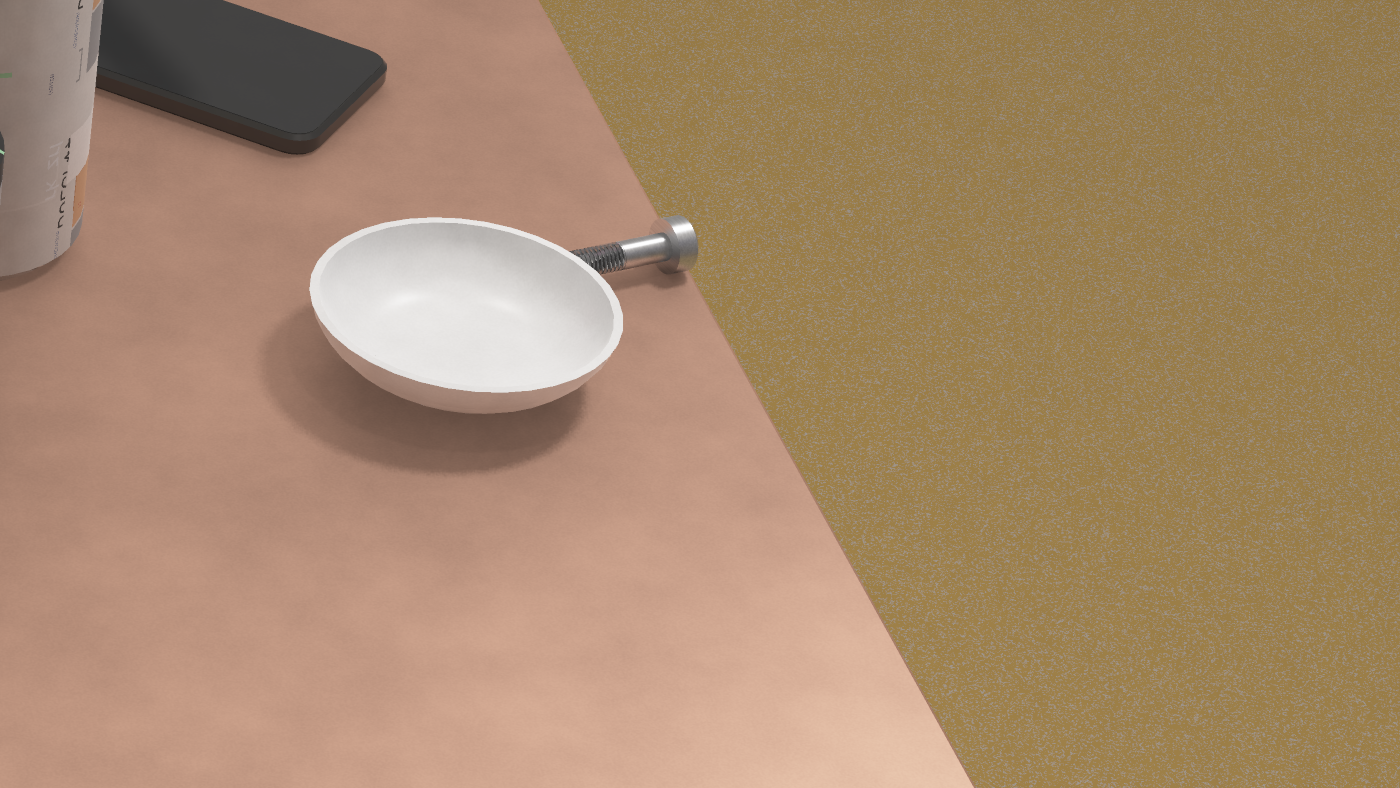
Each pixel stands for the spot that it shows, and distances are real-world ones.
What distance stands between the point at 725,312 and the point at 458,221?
152.3cm

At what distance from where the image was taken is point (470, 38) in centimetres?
156.1

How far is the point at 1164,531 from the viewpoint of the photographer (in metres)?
2.796

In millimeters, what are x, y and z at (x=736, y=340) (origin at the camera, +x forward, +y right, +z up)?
(2903, 24, 36)

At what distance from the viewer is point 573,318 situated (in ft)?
4.579

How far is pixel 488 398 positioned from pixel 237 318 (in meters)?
0.102

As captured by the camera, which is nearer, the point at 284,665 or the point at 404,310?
the point at 284,665

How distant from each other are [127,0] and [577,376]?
0.279m

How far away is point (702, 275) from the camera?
2964mm

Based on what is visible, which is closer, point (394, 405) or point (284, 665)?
point (284, 665)

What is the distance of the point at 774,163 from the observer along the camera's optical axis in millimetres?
3106

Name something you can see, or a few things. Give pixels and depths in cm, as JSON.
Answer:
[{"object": "bowl", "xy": [465, 313], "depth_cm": 140.2}]

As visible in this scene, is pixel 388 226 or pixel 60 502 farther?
pixel 388 226

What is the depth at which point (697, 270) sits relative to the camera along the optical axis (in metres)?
2.968

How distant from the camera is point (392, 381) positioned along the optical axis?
1.334 m

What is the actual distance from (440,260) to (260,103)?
114 millimetres

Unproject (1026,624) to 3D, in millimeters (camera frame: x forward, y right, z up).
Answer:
(2686, 203, -143)

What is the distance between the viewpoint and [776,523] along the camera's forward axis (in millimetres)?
1339
